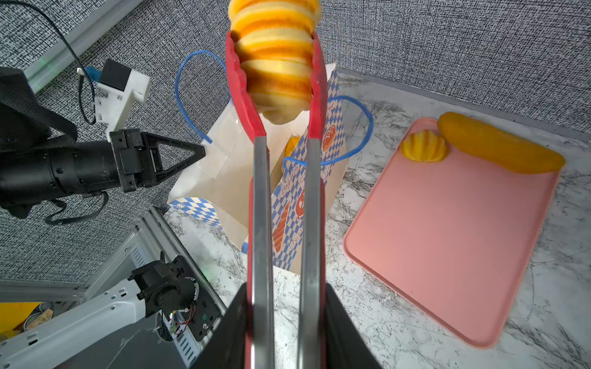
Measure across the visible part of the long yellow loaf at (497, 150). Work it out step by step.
Real span ≈ 6.0 cm
Edge pixels: (493, 162), (505, 132)
Span in pixels = √((505 − 493)² + (162 − 132)²) = 32 px
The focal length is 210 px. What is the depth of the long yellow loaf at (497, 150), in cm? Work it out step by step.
Depth = focal length × real span ÷ span in pixels = 210 × 6.0 ÷ 32 = 39.4 cm
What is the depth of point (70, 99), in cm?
44.5
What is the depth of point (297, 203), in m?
0.33
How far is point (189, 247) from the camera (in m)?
0.58
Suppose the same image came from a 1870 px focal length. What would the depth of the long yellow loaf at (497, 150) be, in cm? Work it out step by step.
Depth = focal length × real span ÷ span in pixels = 1870 × 6.0 ÷ 32 = 350.6 cm
